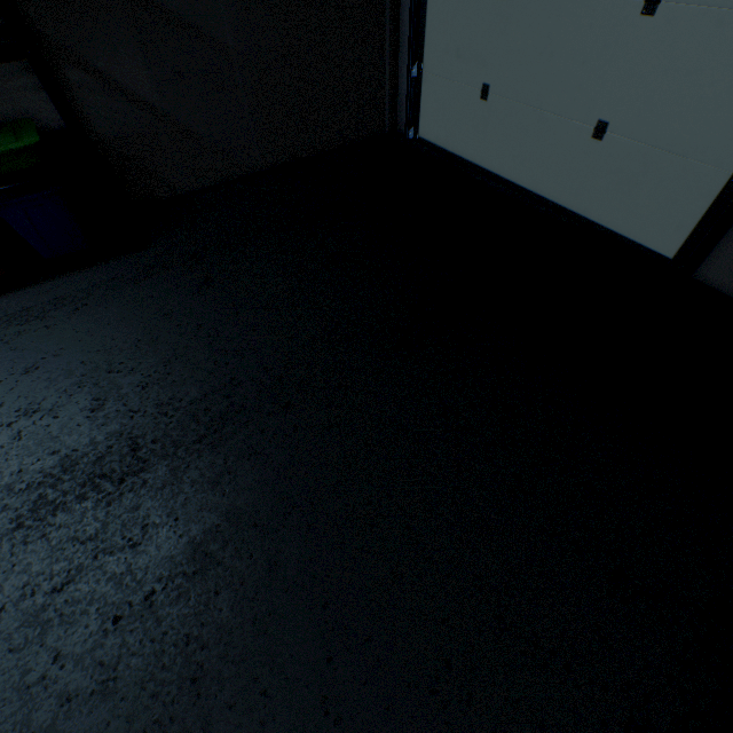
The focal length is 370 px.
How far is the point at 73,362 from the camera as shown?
5.90 ft

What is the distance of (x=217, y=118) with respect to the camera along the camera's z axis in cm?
266

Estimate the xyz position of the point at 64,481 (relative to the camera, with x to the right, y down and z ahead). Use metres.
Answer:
(-1.16, 0.44, 1.41)

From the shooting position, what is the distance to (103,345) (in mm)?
1862

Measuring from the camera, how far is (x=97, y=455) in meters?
1.48

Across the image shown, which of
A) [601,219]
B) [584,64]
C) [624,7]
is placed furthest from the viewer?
[601,219]

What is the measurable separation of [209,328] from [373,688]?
1646 mm

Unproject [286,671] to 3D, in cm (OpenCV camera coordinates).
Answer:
(-22, 86, 103)

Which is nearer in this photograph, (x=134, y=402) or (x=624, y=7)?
(x=134, y=402)

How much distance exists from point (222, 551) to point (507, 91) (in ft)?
9.98

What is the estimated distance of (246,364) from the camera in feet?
5.73

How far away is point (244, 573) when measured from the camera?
1.19 metres

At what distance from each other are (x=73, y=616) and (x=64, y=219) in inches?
80.7

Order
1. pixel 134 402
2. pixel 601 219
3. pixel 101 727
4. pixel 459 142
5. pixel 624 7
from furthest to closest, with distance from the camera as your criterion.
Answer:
pixel 459 142 → pixel 601 219 → pixel 624 7 → pixel 134 402 → pixel 101 727

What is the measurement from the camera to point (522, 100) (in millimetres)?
2348

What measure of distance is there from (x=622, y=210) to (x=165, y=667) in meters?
2.94

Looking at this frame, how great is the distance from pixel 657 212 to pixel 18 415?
332cm

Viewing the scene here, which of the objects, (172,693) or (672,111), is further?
(672,111)

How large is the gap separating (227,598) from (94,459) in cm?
81

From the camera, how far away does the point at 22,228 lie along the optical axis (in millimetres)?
2031

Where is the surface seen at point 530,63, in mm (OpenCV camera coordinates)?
(990, -1824, 2207)

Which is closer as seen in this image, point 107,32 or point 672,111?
point 672,111

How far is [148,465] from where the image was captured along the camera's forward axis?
1441mm
